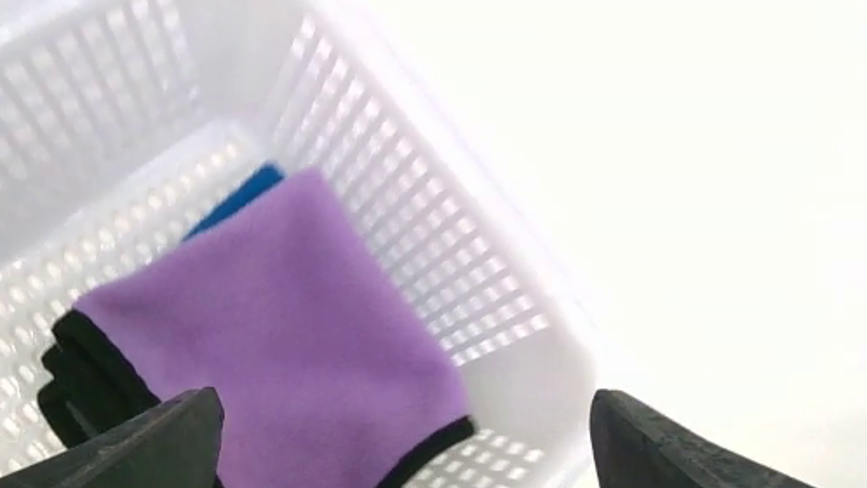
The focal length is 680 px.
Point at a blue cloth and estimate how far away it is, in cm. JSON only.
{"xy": [262, 176], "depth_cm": 32.8}
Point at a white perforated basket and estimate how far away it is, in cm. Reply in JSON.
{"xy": [49, 150], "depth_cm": 28.3}
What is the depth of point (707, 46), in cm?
45.0
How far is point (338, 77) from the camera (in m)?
0.283
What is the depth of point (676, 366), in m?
0.411
